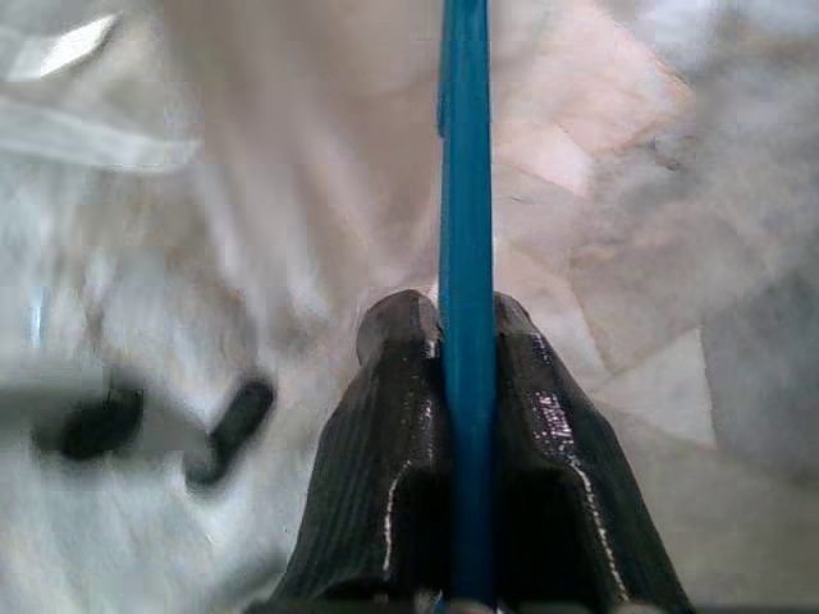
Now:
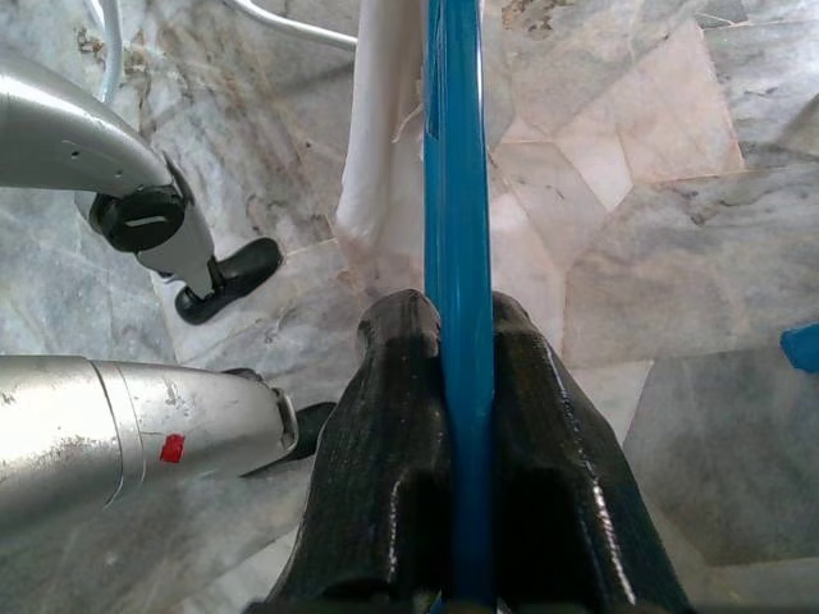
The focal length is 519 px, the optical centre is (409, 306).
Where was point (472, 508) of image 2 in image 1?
on the gripper
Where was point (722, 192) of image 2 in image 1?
[683, 127]
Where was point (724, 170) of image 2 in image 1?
[674, 105]
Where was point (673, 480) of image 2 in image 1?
[788, 446]
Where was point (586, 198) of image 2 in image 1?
[552, 194]
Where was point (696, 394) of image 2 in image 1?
[763, 342]
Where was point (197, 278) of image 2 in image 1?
[196, 449]
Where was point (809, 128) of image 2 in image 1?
[735, 30]
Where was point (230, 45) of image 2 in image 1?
[145, 202]
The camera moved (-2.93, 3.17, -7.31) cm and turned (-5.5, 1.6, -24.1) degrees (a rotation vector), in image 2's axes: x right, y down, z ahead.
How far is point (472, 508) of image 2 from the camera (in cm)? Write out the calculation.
Match in image 1: it moves with the camera, so can't triangulate
Depth by eye ≈ 6.3 cm
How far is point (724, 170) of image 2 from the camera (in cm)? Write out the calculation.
Match in image 1: (674, 105)
Lens distortion: small
With the camera's turn undone = (674, 105) rotated by (5.5, -1.6, 24.1) degrees = (734, 178)
Disparity in x = 734 − 724 = 10 px
Pixels from centre = 734 − 409 = 325 px
Depth = (focal length × move right − pixels from centre × move ahead) / disparity = (519 × (-2.93) − 325 × (-7.31)) / 10 = (-1520.67 − (-2375.75)) / 10 = 855.08 / 10 = 85.5 cm
